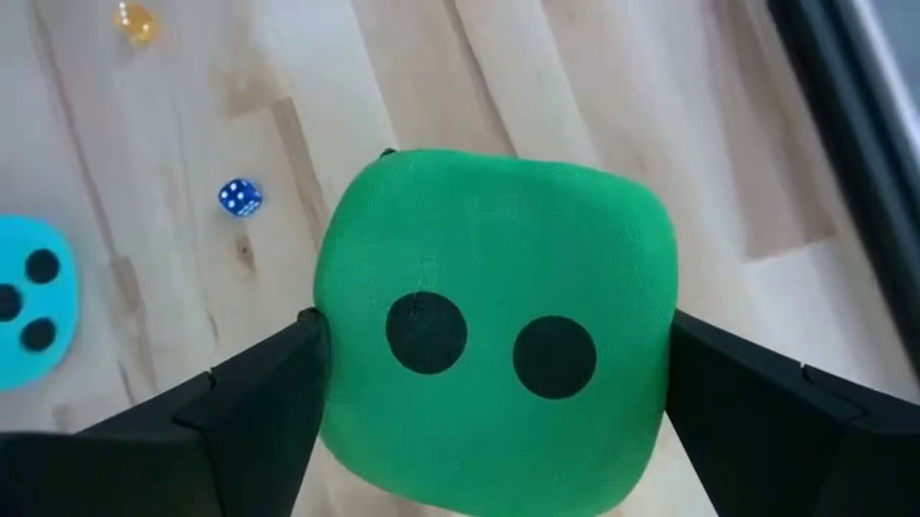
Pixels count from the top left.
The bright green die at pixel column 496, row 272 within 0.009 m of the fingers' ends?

no

